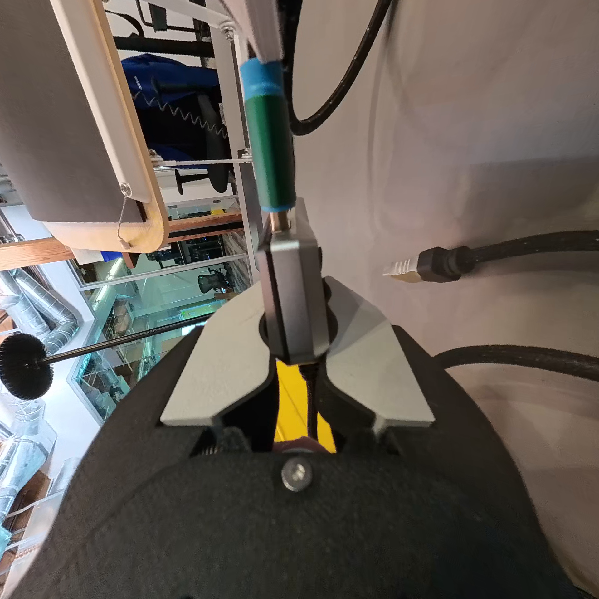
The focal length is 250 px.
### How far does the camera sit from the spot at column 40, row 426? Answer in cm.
269.8 cm

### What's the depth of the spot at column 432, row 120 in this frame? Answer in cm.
13.1 cm

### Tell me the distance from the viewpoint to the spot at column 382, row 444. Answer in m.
0.063 m

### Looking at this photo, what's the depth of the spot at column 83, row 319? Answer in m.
3.688 m

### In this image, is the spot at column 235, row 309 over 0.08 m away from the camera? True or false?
true

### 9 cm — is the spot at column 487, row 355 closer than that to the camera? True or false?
false

